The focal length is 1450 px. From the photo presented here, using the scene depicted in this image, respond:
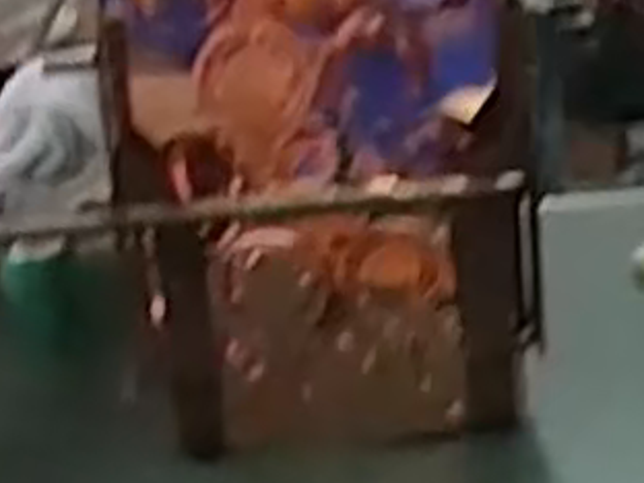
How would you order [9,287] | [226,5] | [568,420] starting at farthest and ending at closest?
1. [568,420]
2. [9,287]
3. [226,5]

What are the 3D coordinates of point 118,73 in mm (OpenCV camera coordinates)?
(-108, -89, 785)

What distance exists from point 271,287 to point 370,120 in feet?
0.36

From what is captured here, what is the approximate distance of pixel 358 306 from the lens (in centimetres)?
81.6

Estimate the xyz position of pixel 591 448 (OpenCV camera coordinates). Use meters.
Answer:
(0.218, 0.168, 1.160)

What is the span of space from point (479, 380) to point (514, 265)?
69 mm

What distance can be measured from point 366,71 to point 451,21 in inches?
2.22

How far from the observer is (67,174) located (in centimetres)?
121.6

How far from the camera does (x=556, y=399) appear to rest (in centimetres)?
114.3

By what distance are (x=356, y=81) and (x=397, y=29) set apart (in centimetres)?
3.5

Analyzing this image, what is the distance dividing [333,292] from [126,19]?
0.605 feet

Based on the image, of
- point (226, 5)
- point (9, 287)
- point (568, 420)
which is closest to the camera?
point (226, 5)

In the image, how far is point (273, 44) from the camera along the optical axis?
0.77 meters

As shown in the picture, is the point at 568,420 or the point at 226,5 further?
the point at 568,420

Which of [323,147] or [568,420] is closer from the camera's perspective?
[323,147]

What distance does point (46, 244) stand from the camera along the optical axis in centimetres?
105.9

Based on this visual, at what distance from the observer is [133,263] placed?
2.653 feet

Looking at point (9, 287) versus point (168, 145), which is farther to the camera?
point (9, 287)

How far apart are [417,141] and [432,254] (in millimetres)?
63

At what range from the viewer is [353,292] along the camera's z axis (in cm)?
81.3

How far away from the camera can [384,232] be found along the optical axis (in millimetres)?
797

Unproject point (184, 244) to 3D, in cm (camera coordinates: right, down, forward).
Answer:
(-7.5, 0.2, 80.5)

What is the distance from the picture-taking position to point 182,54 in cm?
78.5
